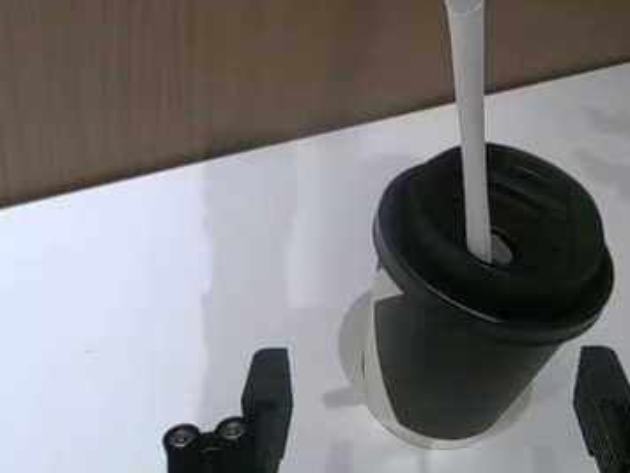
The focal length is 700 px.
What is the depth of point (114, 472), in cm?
25.1
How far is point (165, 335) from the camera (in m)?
0.302
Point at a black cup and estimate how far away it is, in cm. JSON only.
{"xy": [464, 330], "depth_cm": 22.9}
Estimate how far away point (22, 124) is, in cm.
31.6
